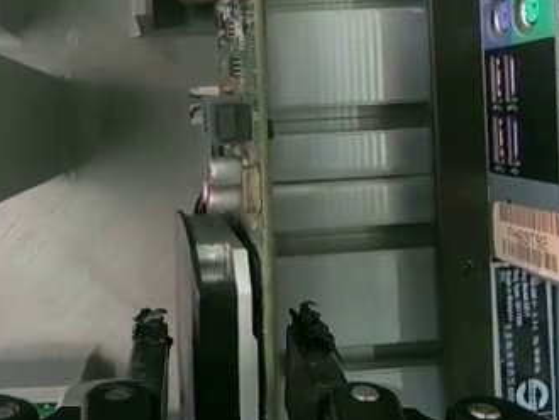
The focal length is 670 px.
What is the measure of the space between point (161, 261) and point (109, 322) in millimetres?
26

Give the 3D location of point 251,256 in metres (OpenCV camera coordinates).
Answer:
(-0.006, 0.009, 0.141)

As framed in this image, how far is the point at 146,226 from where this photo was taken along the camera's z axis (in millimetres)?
210

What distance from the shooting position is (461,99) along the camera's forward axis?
0.206 m

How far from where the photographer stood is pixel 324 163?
221 mm

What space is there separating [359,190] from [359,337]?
0.049 meters

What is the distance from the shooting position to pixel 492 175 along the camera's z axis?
8.15 inches

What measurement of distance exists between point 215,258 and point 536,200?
9.4 cm

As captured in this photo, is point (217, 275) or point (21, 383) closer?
point (217, 275)

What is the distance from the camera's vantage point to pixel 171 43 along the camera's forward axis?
20.4 centimetres

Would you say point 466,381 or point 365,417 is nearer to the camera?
point 365,417

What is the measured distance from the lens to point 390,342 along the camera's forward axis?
9.11 inches

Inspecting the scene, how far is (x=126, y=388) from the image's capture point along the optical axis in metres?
0.105

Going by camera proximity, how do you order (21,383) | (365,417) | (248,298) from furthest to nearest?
1. (21,383)
2. (248,298)
3. (365,417)

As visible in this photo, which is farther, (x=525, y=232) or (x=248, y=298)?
(x=525, y=232)

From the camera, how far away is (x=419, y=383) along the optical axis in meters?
0.234

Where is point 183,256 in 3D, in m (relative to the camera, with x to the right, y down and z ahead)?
(-0.022, 0.011, 0.153)

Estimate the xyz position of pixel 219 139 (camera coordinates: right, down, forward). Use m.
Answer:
(-0.013, -0.015, 0.141)

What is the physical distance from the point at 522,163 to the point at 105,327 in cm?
13.3

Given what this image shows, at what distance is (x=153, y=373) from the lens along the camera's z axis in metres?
0.121

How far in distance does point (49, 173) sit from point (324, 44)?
9.7 centimetres

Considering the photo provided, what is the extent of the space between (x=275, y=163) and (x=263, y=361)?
0.296 ft

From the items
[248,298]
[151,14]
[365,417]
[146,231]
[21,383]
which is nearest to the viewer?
[365,417]
